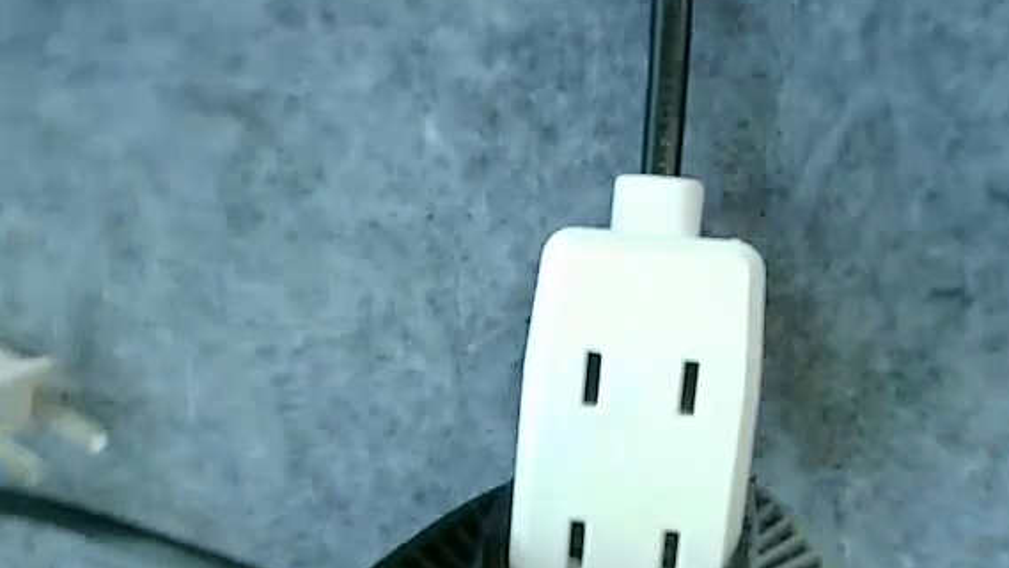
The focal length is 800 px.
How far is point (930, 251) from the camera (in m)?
0.120
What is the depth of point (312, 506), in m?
0.161
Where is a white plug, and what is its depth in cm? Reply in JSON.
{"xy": [641, 393], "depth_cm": 10.8}
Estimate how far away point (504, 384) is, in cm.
14.2
